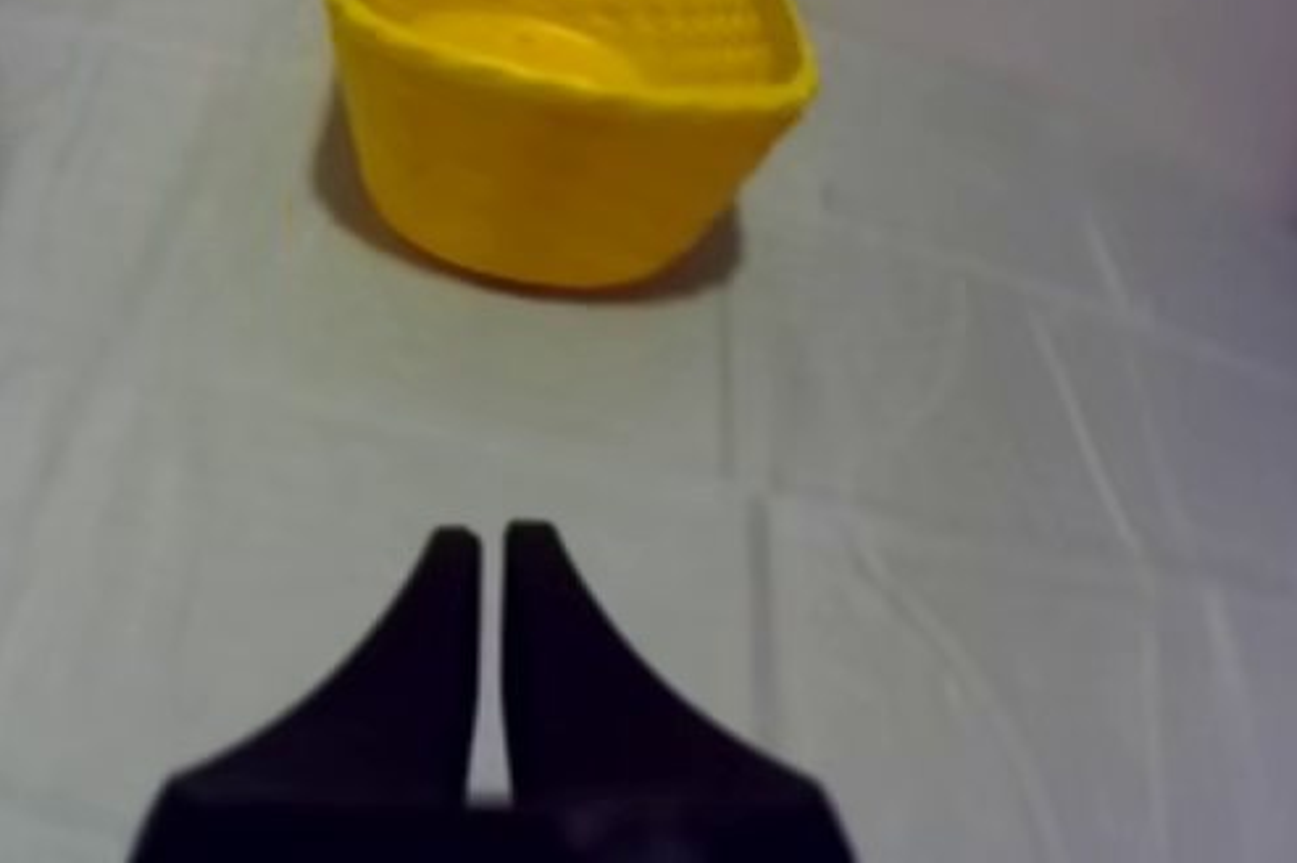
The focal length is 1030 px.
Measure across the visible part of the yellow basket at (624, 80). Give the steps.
Real span ≈ 16.6 cm
Opposite edges: (343, 80), (816, 80)
Span in pixels = 816 − 343 = 473 px
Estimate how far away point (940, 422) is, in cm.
40.9
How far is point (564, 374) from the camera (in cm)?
37.7
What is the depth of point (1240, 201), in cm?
66.2
